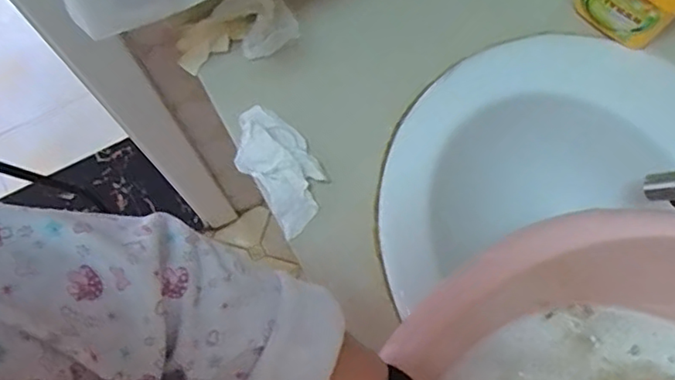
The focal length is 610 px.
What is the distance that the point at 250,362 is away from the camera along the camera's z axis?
0.310 meters

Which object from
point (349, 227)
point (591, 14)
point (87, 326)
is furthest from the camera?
point (591, 14)

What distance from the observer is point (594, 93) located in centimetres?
66.2

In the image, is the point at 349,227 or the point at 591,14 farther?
the point at 591,14

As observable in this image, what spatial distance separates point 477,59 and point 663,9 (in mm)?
190

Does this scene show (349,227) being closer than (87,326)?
No

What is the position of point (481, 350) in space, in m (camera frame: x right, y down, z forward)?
(0.130, 0.145, 0.545)

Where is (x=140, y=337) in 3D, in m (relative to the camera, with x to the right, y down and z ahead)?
(-0.089, 0.067, 0.281)

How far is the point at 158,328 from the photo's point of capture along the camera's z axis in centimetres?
28.7

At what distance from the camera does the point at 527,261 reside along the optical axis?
435mm

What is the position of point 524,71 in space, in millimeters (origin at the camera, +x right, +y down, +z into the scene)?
(204, -128, 662)

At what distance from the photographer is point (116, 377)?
27.1cm

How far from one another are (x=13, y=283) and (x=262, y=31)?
48.2 centimetres

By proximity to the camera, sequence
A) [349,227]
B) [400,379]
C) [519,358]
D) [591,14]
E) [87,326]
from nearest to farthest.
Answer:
1. [87,326]
2. [400,379]
3. [519,358]
4. [349,227]
5. [591,14]

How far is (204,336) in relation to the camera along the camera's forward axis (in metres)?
0.299

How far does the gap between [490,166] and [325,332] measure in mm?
379

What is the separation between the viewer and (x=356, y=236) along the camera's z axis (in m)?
0.623

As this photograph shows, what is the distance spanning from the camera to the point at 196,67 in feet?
2.258

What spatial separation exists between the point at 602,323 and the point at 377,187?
25.2 centimetres

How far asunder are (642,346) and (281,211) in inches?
14.30

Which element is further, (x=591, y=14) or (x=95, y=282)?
(x=591, y=14)

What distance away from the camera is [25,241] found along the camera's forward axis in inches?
10.29
